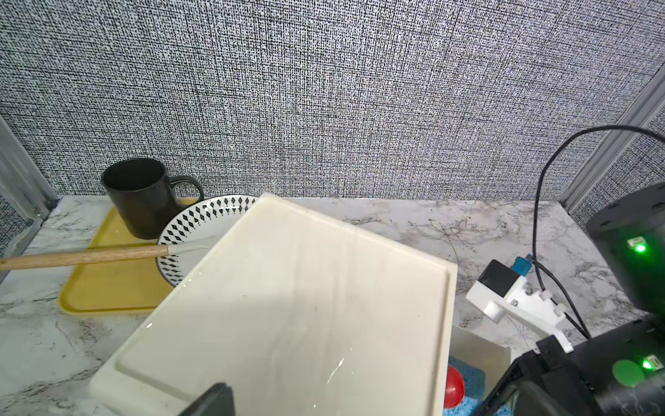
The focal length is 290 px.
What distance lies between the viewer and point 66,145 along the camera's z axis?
21.71 inches

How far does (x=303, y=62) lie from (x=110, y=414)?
0.509 m

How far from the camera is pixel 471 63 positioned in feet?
1.674

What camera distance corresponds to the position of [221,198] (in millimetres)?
539

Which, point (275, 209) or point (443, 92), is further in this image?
point (443, 92)

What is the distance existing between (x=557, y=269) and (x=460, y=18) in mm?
488

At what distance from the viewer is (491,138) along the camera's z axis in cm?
60.4

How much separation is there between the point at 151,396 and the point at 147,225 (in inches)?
15.17

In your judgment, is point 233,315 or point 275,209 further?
point 275,209

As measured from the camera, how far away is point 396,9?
463 mm

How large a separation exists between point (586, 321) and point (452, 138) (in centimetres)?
41.5

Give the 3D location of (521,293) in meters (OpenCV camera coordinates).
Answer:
(0.162, 0.068, 0.225)

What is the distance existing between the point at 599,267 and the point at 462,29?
0.547 meters

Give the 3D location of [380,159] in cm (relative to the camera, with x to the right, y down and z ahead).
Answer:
(10.7, -9.4, 61.4)

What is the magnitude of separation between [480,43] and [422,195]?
30.2 cm

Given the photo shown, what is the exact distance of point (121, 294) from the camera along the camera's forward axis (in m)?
0.439

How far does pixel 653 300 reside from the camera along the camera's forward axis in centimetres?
14.5

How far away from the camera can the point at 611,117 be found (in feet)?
1.925

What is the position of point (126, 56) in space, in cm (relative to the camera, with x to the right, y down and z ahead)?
(-29.4, -20.4, 48.1)

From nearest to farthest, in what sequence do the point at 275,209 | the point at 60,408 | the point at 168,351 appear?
the point at 168,351 < the point at 275,209 < the point at 60,408

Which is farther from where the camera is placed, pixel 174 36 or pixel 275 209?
pixel 174 36

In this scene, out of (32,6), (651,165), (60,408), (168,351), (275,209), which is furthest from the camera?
(651,165)

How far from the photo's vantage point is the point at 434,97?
54.6 cm
